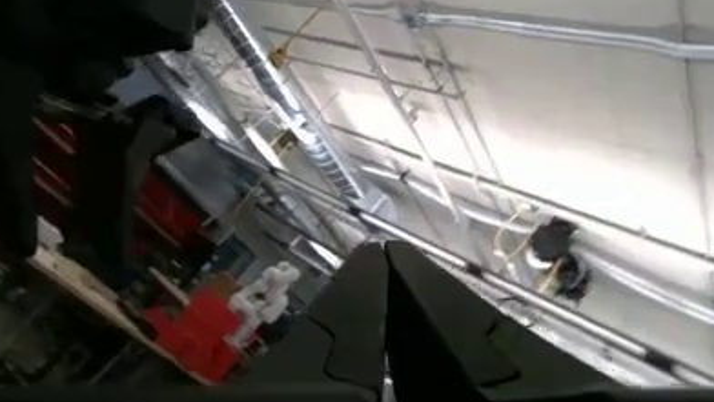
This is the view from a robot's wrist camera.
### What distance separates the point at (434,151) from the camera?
Roughly 4.34 meters

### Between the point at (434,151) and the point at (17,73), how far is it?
Roughly 4.19 meters

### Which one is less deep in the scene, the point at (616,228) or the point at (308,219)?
The point at (616,228)

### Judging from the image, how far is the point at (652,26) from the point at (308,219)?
Roughly 3.68 meters

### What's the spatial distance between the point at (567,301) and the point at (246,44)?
Roughly 2.92 meters

